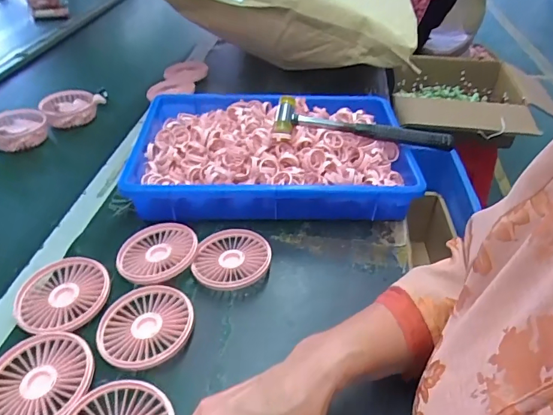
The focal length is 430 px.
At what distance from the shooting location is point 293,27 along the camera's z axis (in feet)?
2.400

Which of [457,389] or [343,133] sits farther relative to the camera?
[343,133]

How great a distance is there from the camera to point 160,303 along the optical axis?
441 millimetres

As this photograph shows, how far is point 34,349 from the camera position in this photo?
1.298 feet

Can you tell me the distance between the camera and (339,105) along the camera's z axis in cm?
67.0

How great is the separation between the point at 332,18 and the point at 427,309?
1.704 feet

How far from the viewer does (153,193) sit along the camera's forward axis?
49.2cm

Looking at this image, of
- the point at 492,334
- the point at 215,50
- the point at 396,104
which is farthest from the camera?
the point at 396,104

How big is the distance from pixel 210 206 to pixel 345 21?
404mm

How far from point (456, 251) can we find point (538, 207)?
120 mm

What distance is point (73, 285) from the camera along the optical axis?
0.446 metres

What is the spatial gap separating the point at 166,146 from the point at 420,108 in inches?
30.67

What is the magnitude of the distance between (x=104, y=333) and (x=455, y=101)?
3.483ft

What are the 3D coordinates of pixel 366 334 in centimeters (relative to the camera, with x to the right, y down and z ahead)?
(6.7, 9.4, 31.3)

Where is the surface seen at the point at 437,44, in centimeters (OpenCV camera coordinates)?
(68.0, -68.9, 177.1)

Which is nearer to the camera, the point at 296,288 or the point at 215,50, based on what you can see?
the point at 296,288

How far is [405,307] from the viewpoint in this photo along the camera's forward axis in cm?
33.2

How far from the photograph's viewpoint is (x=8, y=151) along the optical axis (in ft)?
2.248

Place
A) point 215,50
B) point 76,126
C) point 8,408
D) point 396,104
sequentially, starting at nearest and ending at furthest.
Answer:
point 8,408 < point 76,126 < point 215,50 < point 396,104

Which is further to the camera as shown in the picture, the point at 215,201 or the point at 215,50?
the point at 215,50

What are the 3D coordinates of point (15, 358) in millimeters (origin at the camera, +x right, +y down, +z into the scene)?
(-233, 135, 390)

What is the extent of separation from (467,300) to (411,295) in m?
0.063

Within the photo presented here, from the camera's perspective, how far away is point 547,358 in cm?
19.6
